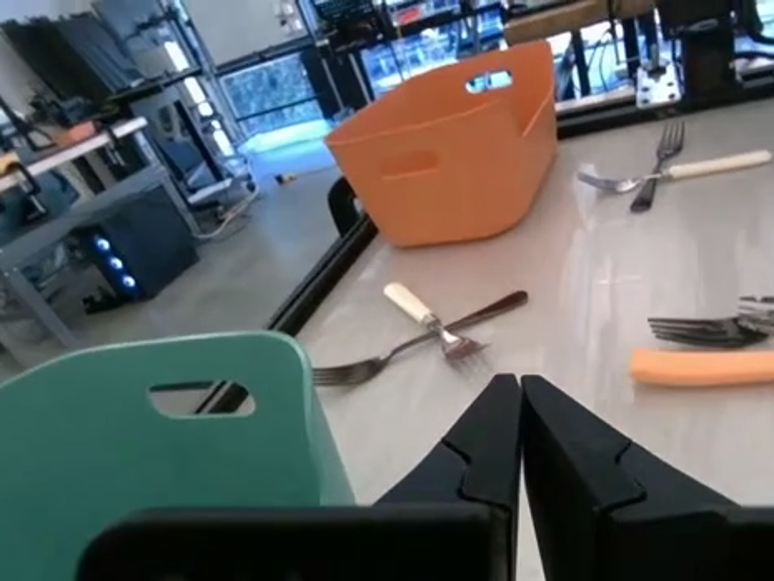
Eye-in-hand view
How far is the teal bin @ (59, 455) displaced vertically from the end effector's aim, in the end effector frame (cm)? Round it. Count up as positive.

-11

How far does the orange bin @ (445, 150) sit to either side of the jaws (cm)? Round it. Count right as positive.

-3

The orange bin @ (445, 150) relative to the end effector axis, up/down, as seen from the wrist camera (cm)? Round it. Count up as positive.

+2

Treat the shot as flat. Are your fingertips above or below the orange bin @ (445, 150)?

below

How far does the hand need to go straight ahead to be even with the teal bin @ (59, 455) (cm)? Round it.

13

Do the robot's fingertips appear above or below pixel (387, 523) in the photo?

above

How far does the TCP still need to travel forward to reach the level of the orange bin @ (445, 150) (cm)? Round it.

37

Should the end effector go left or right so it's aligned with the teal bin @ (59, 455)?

left

